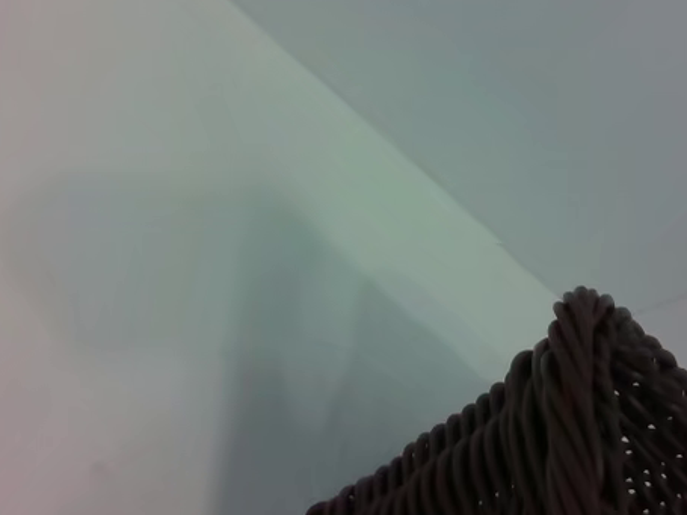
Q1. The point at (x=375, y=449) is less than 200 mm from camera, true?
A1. No.

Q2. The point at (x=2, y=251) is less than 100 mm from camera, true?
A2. No.

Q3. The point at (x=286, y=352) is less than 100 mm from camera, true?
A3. No.

